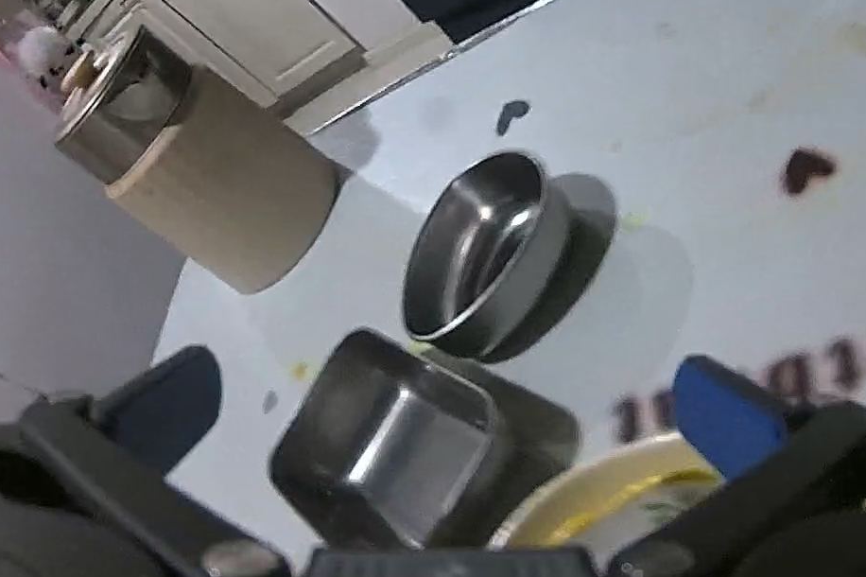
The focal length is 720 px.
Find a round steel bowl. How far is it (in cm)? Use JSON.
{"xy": [504, 208], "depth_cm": 43.2}
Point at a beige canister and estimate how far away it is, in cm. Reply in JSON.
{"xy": [225, 183], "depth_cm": 51.5}
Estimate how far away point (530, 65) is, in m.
0.530
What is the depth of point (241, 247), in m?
0.558
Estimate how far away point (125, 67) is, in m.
0.460
